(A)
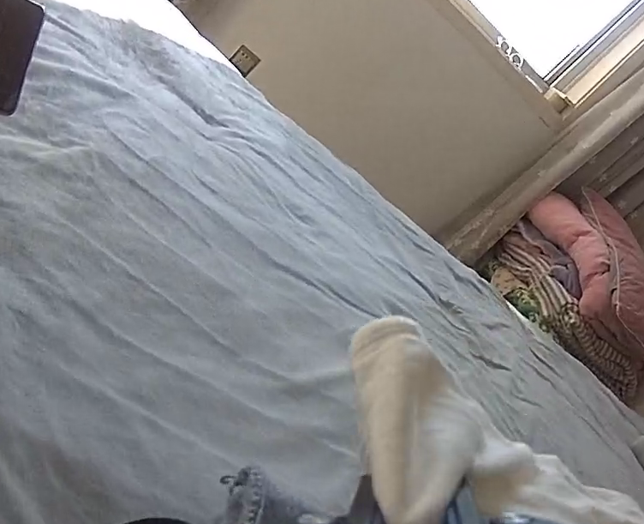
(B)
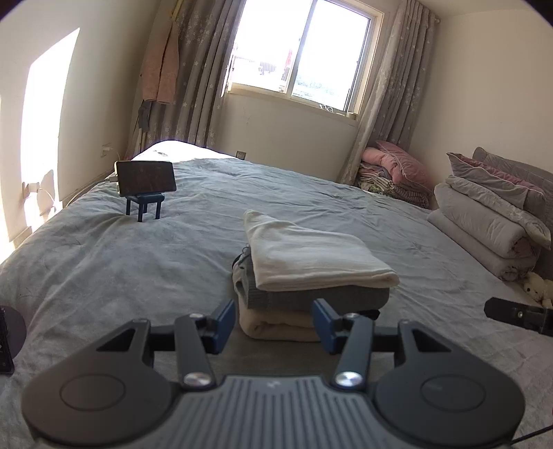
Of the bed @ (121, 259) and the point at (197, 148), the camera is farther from the point at (197, 148).
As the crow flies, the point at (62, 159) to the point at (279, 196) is 1285 millimetres.
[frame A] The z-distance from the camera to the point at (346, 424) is 490 millimetres.
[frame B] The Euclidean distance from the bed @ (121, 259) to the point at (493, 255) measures 1323 millimetres.
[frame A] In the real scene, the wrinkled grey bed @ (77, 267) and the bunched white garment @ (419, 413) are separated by 313 millimetres, point to point.
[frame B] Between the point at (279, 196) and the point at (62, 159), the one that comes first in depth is the point at (279, 196).
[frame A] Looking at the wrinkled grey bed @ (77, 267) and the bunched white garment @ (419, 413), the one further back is the wrinkled grey bed.
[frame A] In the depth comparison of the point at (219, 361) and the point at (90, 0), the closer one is the point at (219, 361).
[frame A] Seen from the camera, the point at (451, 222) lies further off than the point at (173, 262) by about 1927 millimetres.
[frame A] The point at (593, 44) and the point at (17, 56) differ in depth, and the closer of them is the point at (17, 56).
